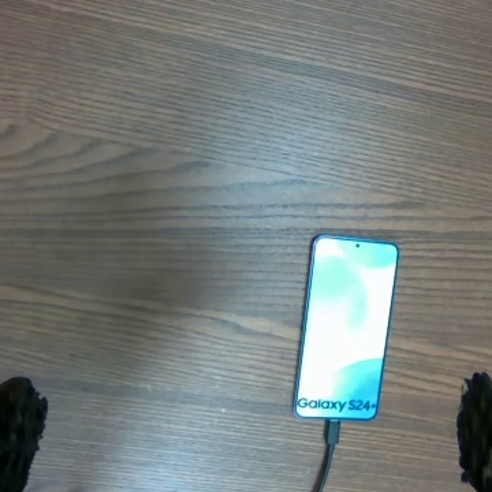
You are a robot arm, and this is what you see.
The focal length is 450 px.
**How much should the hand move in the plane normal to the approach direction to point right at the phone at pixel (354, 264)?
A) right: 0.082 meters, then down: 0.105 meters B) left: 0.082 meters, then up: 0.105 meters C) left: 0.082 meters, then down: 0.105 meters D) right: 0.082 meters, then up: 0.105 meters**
A) right: 0.082 meters, then down: 0.105 meters

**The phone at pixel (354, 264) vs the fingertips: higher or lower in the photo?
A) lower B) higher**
B) higher

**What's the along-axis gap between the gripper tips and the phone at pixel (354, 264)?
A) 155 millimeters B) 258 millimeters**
B) 258 millimeters

